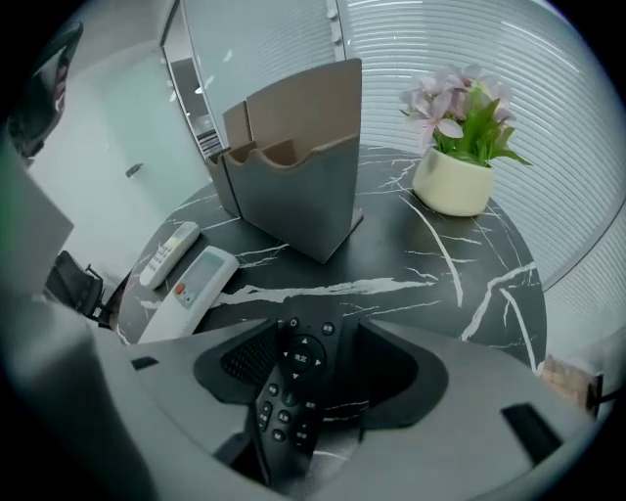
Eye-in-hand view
The camera is separated from the container at (293, 176) by 0.10 m.
The scene depth at the spot at pixel (187, 300) is 0.12 m.
The range from the camera to the spot at pixel (321, 159) is 0.08 m.
The spot at pixel (390, 220) lies at roughly 0.17 m from the camera.
